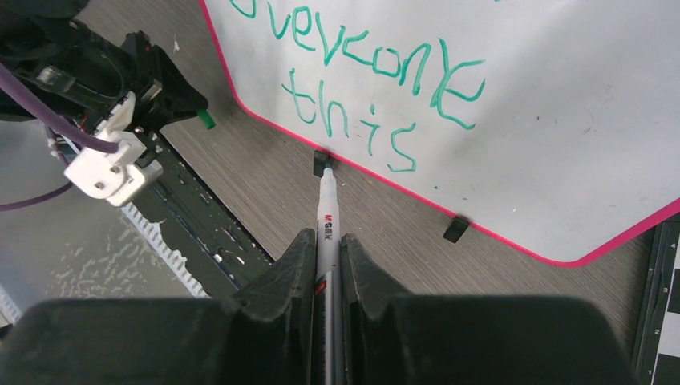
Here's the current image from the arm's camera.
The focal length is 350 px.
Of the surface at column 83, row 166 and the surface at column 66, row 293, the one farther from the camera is the surface at column 66, row 293.
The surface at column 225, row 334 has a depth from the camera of 0.04 metres.
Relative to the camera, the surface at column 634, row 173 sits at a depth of 0.18 metres.
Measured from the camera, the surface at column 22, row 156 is 0.55 metres away.
